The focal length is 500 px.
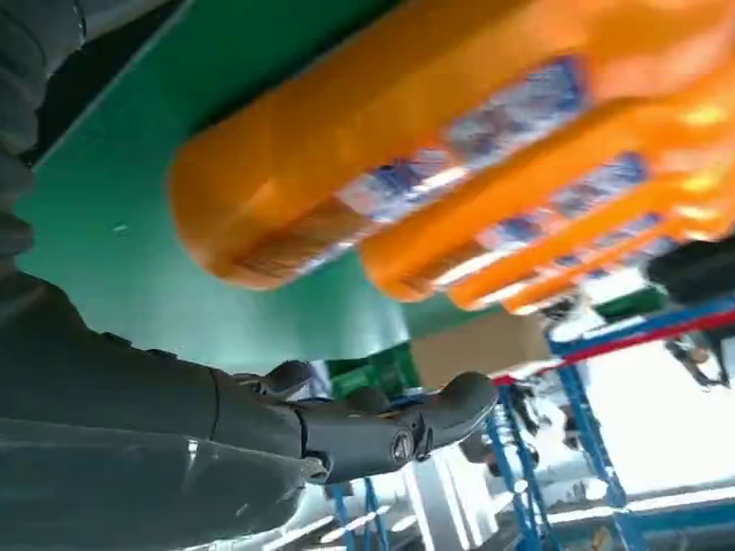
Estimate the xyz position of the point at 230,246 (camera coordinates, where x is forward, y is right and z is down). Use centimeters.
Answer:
(22.9, -6.3, -1.3)

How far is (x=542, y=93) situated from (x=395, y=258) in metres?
0.157

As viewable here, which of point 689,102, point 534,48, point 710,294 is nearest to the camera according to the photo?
point 534,48

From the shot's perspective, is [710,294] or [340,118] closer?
[340,118]

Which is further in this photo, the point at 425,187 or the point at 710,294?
the point at 710,294

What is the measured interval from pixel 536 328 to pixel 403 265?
0.701m

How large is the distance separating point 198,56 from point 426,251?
0.176 meters

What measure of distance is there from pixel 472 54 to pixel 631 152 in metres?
0.143

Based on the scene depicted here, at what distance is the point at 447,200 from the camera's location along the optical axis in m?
0.301

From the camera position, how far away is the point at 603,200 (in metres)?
0.299

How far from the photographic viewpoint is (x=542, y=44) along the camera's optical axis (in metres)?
0.173

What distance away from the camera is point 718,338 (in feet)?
10.723

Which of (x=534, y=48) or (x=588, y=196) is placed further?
(x=588, y=196)

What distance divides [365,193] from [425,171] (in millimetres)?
27

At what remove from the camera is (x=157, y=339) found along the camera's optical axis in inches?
21.18

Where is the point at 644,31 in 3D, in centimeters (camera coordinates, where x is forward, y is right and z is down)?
(16.8, 9.5, -8.3)

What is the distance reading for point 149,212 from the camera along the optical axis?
0.301m

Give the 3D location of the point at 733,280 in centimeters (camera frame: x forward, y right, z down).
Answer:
(86.1, 64.5, 0.9)

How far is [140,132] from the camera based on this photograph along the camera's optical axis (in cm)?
23.0

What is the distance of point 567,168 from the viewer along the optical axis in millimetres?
279

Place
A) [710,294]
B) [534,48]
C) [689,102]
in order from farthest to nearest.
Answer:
1. [710,294]
2. [689,102]
3. [534,48]

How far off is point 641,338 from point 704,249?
4.941ft

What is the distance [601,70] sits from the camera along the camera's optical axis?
0.180 meters
